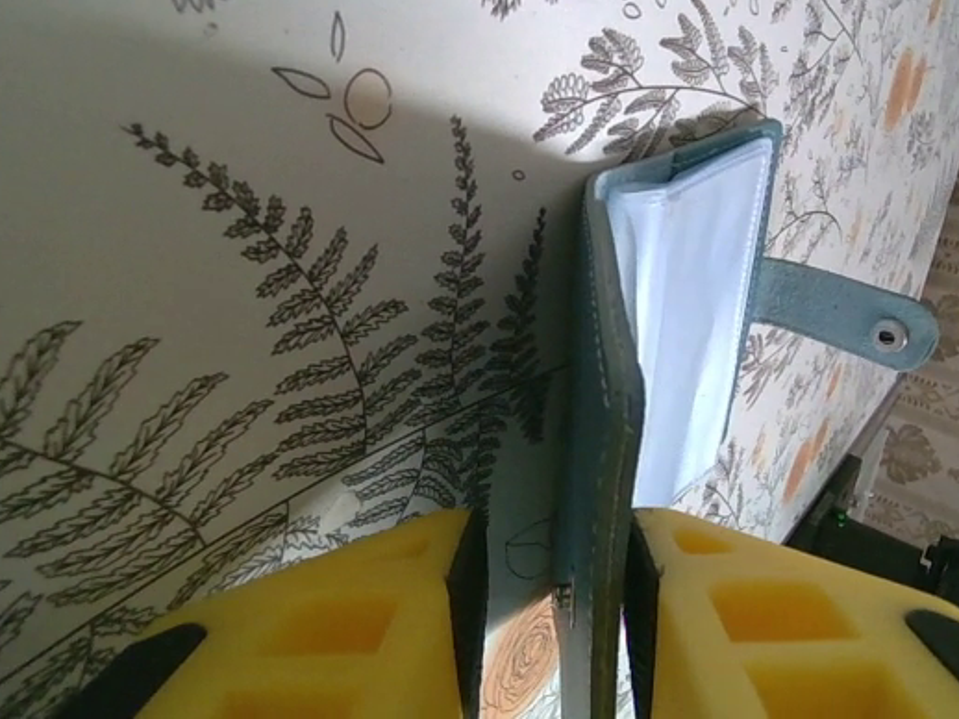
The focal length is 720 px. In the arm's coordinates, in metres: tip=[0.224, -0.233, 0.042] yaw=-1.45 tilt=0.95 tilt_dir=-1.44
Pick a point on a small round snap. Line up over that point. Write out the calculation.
Small round snap: pixel (898, 328)
Going straight down, the gripper lands at: (555, 539)
Error right in the picture ~ 0.109 m
Error up in the picture ~ -0.013 m (measured parallel to the ground, though from here the point appears above the landing spot)
Picture right, in the arm's axes = (cos(yaw), sin(yaw)) = (cos(-1.45), sin(-1.45)) = (0.121, -0.993)
Picture up, in the arm's axes = (-sin(yaw), cos(yaw)) = (0.993, 0.121)
Move = error right * picture right + error up * picture up = 0.109 * (0.121, -0.993) + (-0.013) * (0.993, 0.121) = (0.000, -0.110) m
Goal = tip + move = (0.224, -0.233) + (0.000, -0.110) = (0.224, -0.343) m
Distance to move = sqrt(0.000**2 + (-0.110)**2) = 0.110 m
Lined up already (within 0.02 m)? 0.110 >= 0.02, so no
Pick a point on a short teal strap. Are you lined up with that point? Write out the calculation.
Short teal strap: pixel (832, 315)
Going straight down, the gripper lands at: (555, 539)
Error right in the picture ~ 0.114 m
Error up in the picture ~ -0.017 m (measured parallel to the ground, though from here the point appears above the landing spot)
Picture right, in the arm's axes = (cos(yaw), sin(yaw)) = (cos(-1.45), sin(-1.45)) = (0.121, -0.993)
Picture up, in the arm's axes = (-sin(yaw), cos(yaw)) = (0.993, 0.121)
Move = error right * picture right + error up * picture up = 0.114 * (0.121, -0.993) + (-0.017) * (0.993, 0.121) = (-0.003, -0.115) m
Goal = tip + move = (0.224, -0.233) + (-0.003, -0.115) = (0.221, -0.348) m
Distance to move = sqrt((-0.003)**2 + (-0.115)**2) = 0.115 m
Lined up (within 0.02 m)? 0.115 >= 0.02, so no
